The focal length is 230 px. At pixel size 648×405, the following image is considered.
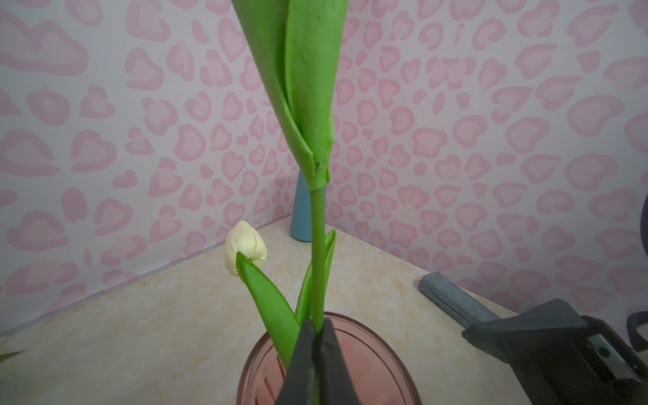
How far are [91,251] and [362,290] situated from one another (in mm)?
533

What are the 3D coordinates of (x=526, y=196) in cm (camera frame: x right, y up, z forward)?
(49.4, 1.2, 52.8)

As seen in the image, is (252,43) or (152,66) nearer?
(252,43)

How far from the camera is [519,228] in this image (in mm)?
548

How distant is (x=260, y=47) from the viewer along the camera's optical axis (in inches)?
2.49

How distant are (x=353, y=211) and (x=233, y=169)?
416 millimetres

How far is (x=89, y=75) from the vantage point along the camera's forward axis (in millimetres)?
346

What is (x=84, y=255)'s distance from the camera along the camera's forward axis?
0.400 m

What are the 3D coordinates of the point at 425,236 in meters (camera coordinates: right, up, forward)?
(0.328, -0.095, 0.676)

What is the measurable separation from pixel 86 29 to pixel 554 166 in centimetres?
88.6

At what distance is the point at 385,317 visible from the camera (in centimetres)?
45.9

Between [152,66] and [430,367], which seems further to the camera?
[152,66]

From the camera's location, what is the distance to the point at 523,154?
1.693ft

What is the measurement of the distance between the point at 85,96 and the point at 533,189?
2.891ft

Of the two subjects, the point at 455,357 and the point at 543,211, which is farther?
the point at 543,211

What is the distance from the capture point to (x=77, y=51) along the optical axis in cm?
33.0

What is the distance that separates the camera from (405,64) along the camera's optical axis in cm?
60.9

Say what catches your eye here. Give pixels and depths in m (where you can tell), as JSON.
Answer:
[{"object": "teal vase", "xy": [302, 217], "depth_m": 0.641}, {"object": "short white tulip", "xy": [246, 252]}]
